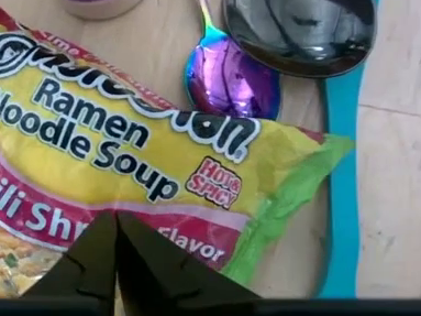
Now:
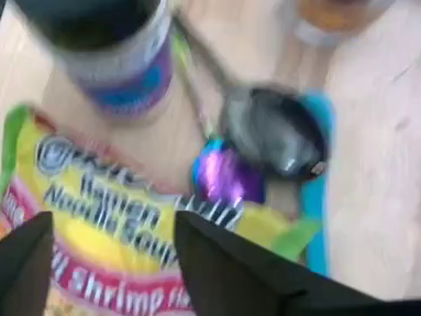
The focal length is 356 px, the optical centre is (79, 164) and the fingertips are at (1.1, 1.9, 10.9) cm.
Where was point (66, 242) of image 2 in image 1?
[18, 169]
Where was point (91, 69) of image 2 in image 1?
out of view
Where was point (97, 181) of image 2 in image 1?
[63, 90]
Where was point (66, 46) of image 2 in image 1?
out of view
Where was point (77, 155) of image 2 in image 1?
[38, 58]
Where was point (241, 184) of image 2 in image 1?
[249, 87]
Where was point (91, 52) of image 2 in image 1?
out of view
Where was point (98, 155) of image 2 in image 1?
[68, 59]
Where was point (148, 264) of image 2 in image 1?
[133, 195]
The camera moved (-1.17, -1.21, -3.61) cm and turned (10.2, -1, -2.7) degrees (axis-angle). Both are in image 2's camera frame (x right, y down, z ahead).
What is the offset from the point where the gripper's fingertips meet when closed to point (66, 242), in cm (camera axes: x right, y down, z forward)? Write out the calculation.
Same point in image 1: (18, 169)
Lens distortion: small
With the camera's turn undone = (18, 169) rotated by (-10.2, 1, 2.7) degrees = (22, 230)
Disparity in x = 22 − 66 = -44 px
Pixels from centre = 22 − 79 = -57 px
Depth = (focal length × move right − pixels from centre × move ahead) ÷ disparity = (356 × (-1.17) − (-57) × (-3.61)) ÷ (-44) = (-416.52 − 205.77) ÷ (-44) = -622.29 ÷ (-44) = 14.1 cm
Right of the camera = (x − centre x) × depth ÷ focal length = (66 − 79) × 14.1 ÷ 356 = -0.5 cm
Down from the camera = (y − centre y) × depth ÷ focal length = (242 − 164) × 14.1 ÷ 356 = 3.1 cm
Offset = (right, down, depth) − fingertips = (-0.5, 3.1, 14.1) − (1.1, 1.9, 10.9) = (-1.6, 1.2, 3.2) cm
Would closing now pinch that exact spot? no
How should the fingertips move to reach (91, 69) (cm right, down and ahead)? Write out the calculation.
Same point in image 1: out of view, so can't triangulate
Depth ≈ 11.2 cm
Right of the camera = (x − centre x) × depth ÷ focal length = (91 − 79) × 11.2 ÷ 356 = 0.4 cm
Down from the camera = (y − centre y) × depth ÷ focal length = (69 − 164) × 11.2 ÷ 356 = -3.0 cm
Offset = (right, down, depth) − fingertips = (0.4, -3.0, 11.2) − (1.1, 1.9, 10.9) = (-0.7, -4.9, 0.3) cm
Would closing now pinch that exact spot? no
